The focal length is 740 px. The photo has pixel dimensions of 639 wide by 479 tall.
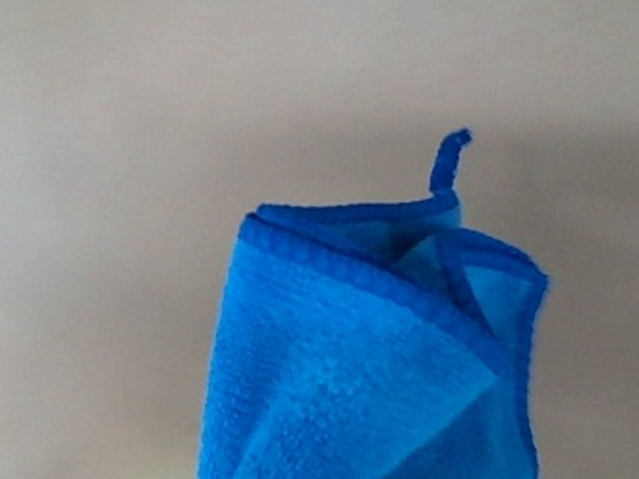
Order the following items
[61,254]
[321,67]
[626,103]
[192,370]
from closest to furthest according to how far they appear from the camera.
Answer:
[626,103] → [321,67] → [192,370] → [61,254]

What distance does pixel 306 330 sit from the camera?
0.144 metres

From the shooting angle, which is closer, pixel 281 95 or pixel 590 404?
pixel 590 404

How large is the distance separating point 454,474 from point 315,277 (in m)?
0.050

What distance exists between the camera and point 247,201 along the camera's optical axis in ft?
1.651

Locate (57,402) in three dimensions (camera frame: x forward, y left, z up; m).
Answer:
(0.741, 0.274, -0.170)

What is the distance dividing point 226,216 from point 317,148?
0.099 m

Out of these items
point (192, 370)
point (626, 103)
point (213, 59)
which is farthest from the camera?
point (192, 370)

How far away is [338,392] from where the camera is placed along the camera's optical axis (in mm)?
141

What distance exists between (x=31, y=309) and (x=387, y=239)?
66.0 centimetres

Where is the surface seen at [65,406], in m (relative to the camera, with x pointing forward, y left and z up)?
(0.729, 0.262, -0.172)

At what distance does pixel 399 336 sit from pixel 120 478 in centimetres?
62.3

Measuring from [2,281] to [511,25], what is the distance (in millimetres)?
607

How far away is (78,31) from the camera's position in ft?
1.940

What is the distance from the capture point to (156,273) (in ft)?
1.926

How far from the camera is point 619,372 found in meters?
0.360

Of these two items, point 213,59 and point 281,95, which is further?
point 213,59

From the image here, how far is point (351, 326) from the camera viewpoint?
0.142 meters

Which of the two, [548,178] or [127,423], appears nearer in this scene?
[548,178]

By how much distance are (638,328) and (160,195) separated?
0.354 m

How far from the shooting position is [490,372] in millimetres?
143

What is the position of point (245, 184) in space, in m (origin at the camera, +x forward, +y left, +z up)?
(0.502, 0.051, 0.037)

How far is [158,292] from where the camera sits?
1.936 ft
